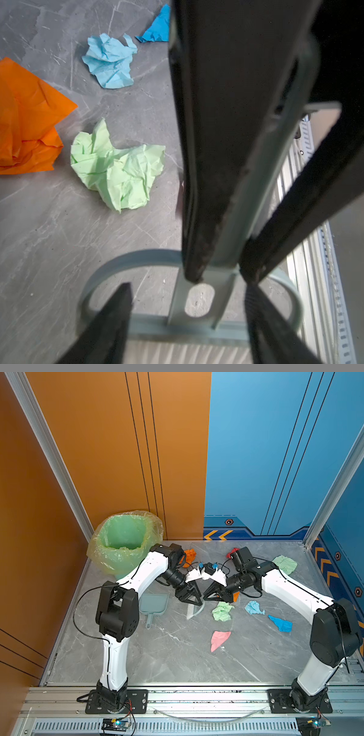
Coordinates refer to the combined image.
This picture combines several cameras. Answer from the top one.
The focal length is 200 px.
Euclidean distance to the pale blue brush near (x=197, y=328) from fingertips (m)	0.017
